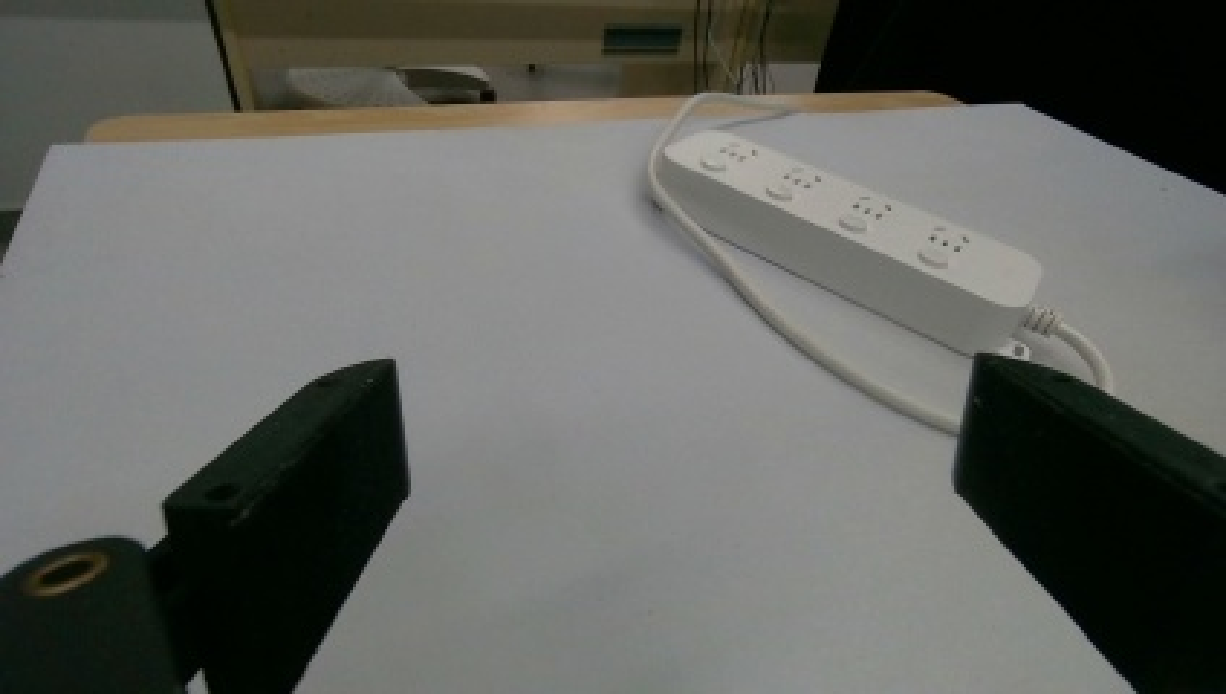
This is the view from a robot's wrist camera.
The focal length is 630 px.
Query: How far back from the lens is the power strip, in inches?
Result: Roughly 11.7 inches
Query: Measure the power strip for me, longest side. (Unit: inches)
Result: Roughly 7.6 inches
